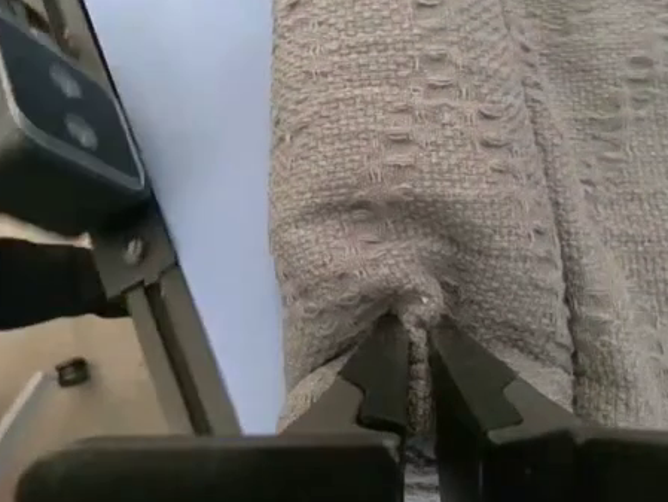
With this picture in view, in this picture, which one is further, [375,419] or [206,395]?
[206,395]

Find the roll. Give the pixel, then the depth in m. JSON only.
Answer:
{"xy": [406, 301], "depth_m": 0.101}

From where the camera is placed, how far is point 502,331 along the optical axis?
0.361 feet

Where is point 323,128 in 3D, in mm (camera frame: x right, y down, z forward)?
(-2, -29, 116)

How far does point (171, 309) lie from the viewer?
0.164 metres

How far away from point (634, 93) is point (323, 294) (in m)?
0.119

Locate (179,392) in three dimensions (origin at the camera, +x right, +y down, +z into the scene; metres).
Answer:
(-0.049, 0.045, 0.156)

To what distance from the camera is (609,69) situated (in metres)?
0.147

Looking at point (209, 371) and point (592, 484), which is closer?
point (592, 484)

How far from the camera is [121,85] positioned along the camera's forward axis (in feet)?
0.619

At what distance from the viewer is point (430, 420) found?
0.090 meters

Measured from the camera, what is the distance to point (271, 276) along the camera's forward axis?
0.529 ft

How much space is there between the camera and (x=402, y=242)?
10.7cm

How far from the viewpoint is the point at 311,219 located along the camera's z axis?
0.368 feet

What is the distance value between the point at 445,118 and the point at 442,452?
0.240ft

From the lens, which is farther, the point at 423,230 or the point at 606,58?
the point at 606,58

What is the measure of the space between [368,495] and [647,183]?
5.66 inches

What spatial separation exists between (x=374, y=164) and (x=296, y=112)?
25 mm
